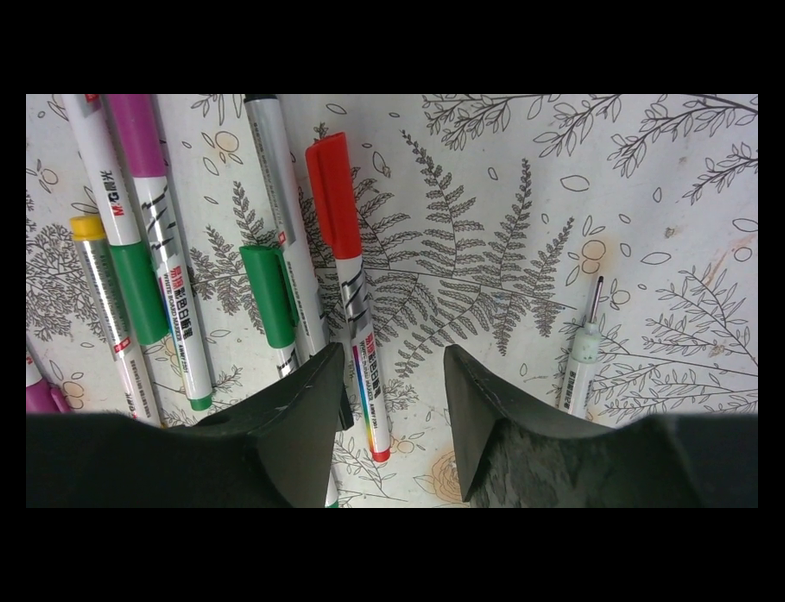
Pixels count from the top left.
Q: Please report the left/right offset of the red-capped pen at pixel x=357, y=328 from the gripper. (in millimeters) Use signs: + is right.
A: -14
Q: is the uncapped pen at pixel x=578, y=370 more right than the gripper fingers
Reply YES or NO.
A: YES
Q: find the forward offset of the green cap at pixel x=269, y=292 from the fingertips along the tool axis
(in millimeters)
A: 13
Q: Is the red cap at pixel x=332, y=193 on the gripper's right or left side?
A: left
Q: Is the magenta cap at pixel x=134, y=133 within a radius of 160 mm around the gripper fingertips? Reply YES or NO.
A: YES
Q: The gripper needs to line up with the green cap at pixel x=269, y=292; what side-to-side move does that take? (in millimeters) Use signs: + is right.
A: -47
